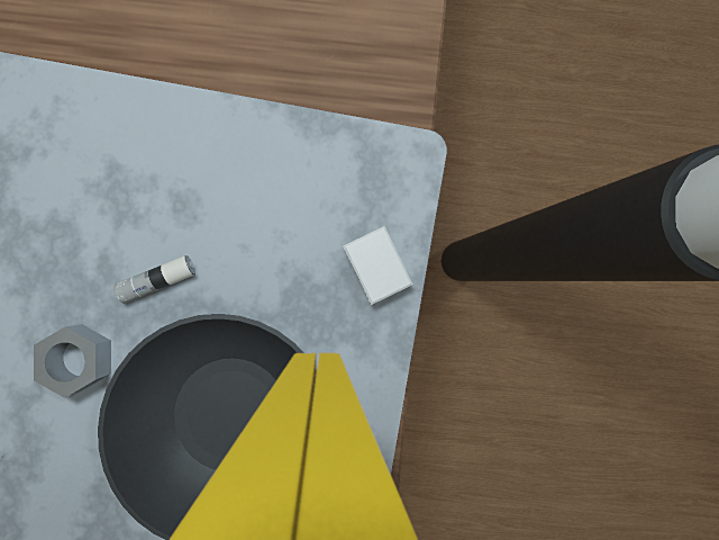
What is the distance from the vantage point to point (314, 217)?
336mm

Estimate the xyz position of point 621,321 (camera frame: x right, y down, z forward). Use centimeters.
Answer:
(58.8, 11.5, 111.1)

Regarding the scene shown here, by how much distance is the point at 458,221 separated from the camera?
1109 mm

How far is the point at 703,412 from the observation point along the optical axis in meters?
1.110

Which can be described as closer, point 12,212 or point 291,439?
point 291,439

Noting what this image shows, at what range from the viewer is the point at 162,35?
339 millimetres

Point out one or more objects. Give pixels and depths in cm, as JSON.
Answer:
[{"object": "nut", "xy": [55, 366], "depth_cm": 32.1}, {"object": "bowl", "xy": [184, 411], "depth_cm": 32.8}, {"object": "block", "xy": [378, 264], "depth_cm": 32.0}, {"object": "battery", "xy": [154, 279], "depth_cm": 31.9}]

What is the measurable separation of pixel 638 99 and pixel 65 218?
3.934 ft

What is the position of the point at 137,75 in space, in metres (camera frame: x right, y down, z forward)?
(-0.151, -0.132, 0.338)

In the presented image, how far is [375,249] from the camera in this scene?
1.049 ft

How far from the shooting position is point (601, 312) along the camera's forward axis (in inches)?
43.73

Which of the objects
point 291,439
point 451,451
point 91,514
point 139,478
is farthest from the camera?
point 451,451

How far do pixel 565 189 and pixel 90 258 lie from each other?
1029mm

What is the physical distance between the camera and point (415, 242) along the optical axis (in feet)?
1.106

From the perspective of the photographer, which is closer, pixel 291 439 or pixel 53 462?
pixel 291 439

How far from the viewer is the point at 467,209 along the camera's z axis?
111.0 centimetres

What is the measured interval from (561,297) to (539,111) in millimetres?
420

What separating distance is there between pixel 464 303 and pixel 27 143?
0.911 meters
